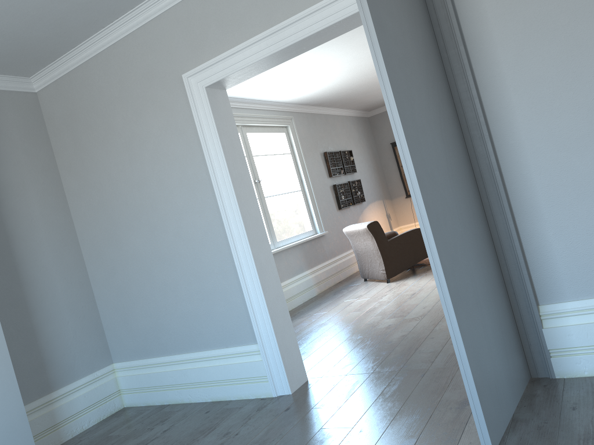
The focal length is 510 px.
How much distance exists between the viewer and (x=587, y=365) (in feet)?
7.94

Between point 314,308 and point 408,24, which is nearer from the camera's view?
point 408,24

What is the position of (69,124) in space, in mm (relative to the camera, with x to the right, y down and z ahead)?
(-1793, -748, 4050)

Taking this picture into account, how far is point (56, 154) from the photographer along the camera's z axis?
13.7 ft

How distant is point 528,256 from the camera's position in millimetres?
2520

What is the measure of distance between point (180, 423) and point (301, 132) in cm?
528

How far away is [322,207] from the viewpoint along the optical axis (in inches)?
309

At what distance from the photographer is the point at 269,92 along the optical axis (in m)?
6.64

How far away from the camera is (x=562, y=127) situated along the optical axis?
2369 mm

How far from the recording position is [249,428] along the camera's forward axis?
296 centimetres

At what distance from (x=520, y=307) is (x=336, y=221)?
18.4 ft

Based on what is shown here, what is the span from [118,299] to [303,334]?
1775 mm

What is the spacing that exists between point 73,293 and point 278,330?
1774 millimetres

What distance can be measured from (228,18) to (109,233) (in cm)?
189

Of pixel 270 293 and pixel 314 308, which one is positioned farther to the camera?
pixel 314 308

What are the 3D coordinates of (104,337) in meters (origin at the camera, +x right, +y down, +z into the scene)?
(-1.56, 0.96, 4.18)

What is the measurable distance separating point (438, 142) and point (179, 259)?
2.12 meters

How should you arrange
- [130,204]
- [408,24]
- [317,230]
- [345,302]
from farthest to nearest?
[317,230] → [345,302] → [130,204] → [408,24]

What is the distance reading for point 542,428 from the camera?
209 centimetres

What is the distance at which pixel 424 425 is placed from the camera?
2395 mm

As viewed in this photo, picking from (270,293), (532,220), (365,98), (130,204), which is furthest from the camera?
(365,98)

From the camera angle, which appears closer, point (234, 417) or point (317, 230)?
point (234, 417)

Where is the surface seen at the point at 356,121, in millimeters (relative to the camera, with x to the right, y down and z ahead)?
(1132, -1852, 9793)
